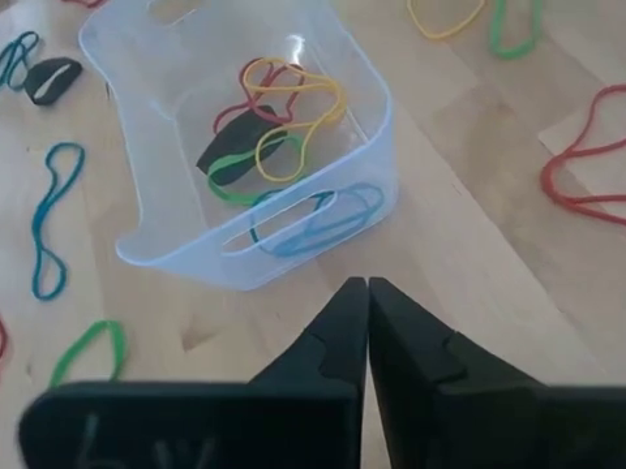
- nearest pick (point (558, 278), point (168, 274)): point (558, 278)
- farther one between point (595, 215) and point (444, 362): point (595, 215)
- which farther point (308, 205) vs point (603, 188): point (308, 205)
